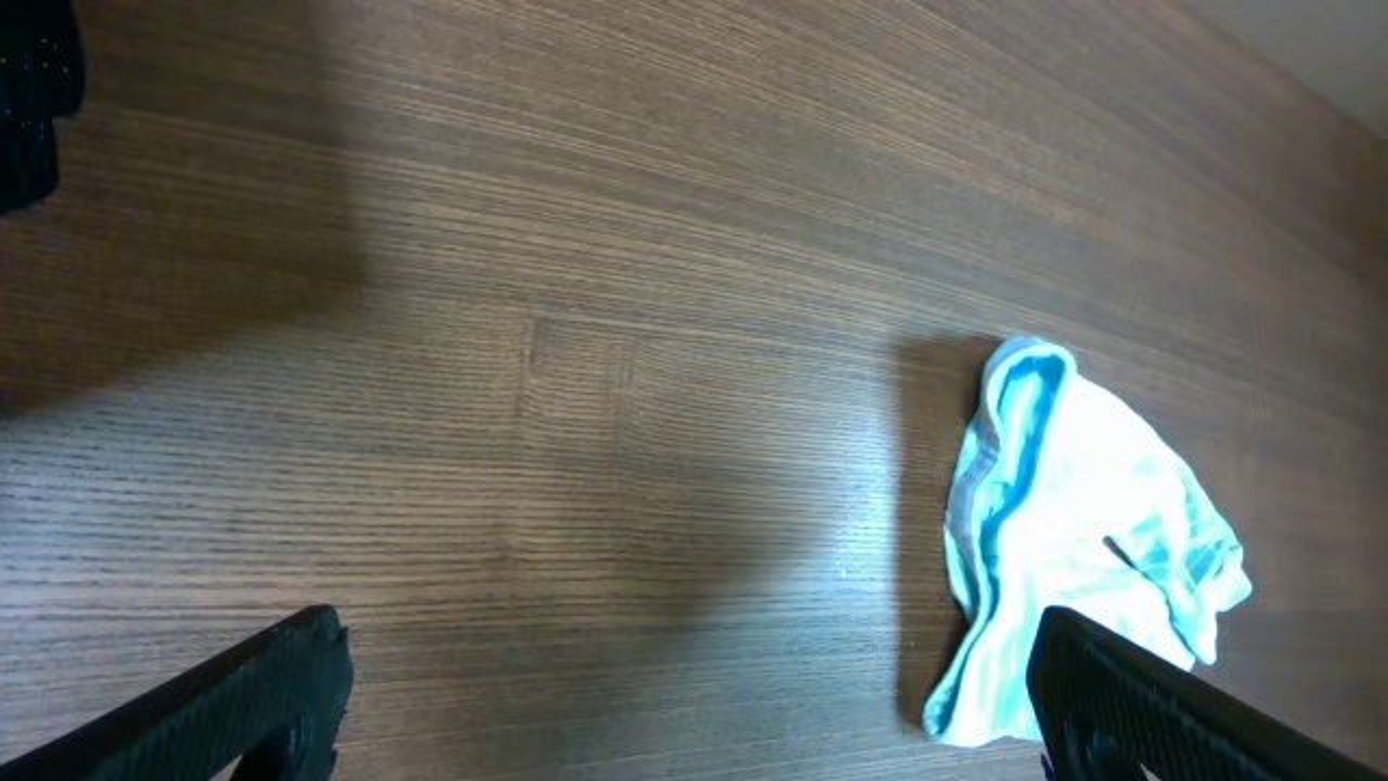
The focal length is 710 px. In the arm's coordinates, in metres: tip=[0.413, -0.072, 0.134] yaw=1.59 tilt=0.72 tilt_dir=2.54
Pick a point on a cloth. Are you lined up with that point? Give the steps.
Cloth: pixel (1087, 528)
Spot straight below the gripper: (481, 542)
Gap right in the picture ≈ 0.302 m
Gap up in the picture ≈ -0.004 m
Picture right, in the arm's axes = (cos(yaw), sin(yaw)) = (cos(1.59), sin(1.59)) = (-0.019, 1.000)
Picture up, in the arm's axes = (-sin(yaw), cos(yaw)) = (-1.000, -0.019)
Move = gap right · picture right + gap up · picture up = 0.302 · (-0.019, 1.000) + (-0.004) · (-1.000, -0.019) = (-0.002, 0.302) m
New position = tip + move = (0.413, -0.072) + (-0.002, 0.302) = (0.411, 0.230) m
Length of the move = √((-0.002)² + 0.302²) = 0.302 m
Lined up (within 0.02 m)? 0.302 ≥ 0.02, so no
